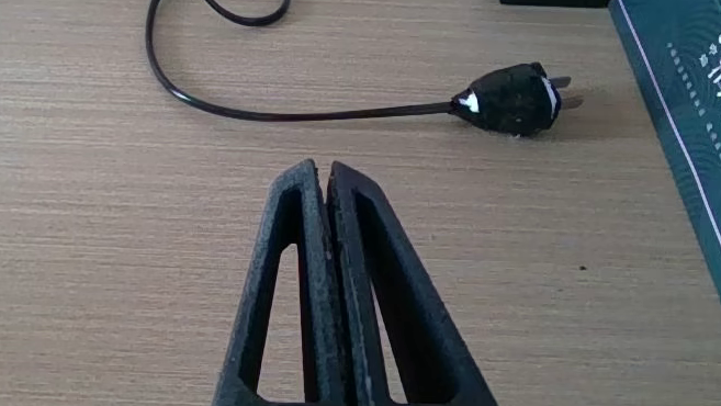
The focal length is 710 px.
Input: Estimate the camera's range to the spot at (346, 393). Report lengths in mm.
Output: 85 millimetres
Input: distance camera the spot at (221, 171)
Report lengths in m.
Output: 0.320 metres
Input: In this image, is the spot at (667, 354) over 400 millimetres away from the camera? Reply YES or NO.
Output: NO
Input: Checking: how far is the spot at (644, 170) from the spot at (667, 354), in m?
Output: 0.098 metres
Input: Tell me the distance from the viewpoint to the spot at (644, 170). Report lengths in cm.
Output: 36.1 centimetres
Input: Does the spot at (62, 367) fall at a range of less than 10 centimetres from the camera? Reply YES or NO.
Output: NO
